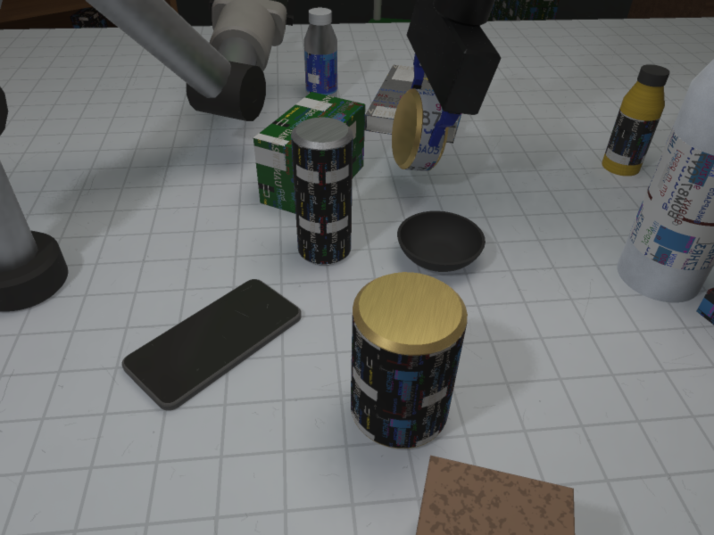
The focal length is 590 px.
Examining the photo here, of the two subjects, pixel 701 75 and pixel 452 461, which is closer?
pixel 452 461

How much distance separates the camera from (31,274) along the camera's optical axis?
19.95 inches

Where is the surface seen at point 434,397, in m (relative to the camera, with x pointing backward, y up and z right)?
(-0.387, -0.085, 0.051)

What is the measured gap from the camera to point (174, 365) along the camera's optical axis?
467 mm

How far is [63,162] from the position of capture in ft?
2.32

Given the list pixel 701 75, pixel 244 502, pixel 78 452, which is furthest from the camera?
pixel 701 75

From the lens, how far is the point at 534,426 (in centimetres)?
44.0

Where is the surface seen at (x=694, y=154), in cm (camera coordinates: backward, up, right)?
(-46.1, 8.8, 26.4)

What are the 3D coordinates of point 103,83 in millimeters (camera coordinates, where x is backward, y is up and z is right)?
(-879, 275, -377)

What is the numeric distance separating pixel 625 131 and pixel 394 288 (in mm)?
440

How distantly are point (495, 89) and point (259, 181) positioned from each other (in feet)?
1.45

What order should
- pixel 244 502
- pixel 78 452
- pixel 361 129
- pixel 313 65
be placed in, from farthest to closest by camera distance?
pixel 313 65 → pixel 361 129 → pixel 78 452 → pixel 244 502

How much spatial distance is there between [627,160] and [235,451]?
0.56 metres

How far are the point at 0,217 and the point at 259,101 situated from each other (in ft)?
0.99

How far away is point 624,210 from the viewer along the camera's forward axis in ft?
2.15

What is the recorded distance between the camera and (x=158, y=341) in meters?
0.49

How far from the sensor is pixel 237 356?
1.559ft

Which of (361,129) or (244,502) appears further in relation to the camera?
(361,129)

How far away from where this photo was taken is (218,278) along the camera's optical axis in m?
0.56

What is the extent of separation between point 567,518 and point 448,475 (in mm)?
64

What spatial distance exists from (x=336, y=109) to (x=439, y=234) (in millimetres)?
182

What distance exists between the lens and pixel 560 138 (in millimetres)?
777
